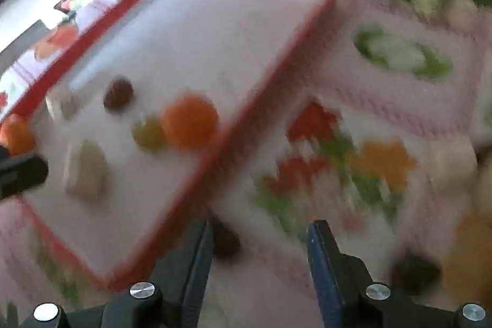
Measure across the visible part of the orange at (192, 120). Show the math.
Actual span ≈ 3.8 cm
Edges: (167, 141), (212, 105)
Apparent span = √((212 - 167)² + (141 - 105)²) = 58 px
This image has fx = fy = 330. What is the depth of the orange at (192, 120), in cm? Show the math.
Distance = focal length · actual span / apparent span = 330 · 3.8 / 58 = 21.6 cm
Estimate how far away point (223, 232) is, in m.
0.173
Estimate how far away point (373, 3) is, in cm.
27.7
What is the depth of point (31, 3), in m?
2.287
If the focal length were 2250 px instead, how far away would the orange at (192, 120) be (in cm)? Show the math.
Distance = focal length · actual span / apparent span = 2250 · 3.8 / 58 = 147.4 cm
